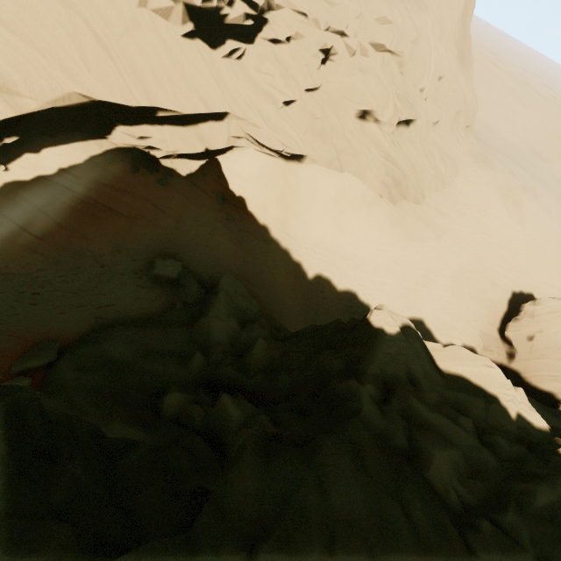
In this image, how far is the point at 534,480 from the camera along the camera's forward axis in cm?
609

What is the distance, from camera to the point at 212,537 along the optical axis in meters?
3.46

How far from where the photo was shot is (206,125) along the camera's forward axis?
1733cm

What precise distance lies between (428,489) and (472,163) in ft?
138

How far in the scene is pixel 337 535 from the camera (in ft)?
12.4

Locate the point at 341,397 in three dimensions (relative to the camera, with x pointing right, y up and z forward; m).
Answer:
(1.67, -3.21, 7.69)

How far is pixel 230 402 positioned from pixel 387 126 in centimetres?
2542

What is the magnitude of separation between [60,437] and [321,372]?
21.8 ft

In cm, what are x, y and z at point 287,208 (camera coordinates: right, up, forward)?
(60, 583, 2261)

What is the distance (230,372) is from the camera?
10.4m

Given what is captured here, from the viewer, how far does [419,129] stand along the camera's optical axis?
27.6 metres

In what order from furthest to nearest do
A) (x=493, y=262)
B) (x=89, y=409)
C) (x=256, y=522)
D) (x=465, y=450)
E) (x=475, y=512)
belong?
(x=493, y=262), (x=89, y=409), (x=465, y=450), (x=475, y=512), (x=256, y=522)

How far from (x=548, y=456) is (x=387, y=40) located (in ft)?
80.6

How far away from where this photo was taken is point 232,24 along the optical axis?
606 inches

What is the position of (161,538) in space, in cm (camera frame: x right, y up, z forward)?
(-148, -322, 350)

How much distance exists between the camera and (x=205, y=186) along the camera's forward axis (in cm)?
1920

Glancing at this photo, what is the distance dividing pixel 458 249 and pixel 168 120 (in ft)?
91.0

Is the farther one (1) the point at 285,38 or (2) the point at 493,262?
(2) the point at 493,262

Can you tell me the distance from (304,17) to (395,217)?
16.8 meters

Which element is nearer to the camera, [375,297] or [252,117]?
[252,117]

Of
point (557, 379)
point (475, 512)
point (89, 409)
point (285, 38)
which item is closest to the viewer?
point (475, 512)

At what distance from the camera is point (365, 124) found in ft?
78.1

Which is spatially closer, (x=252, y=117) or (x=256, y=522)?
(x=256, y=522)
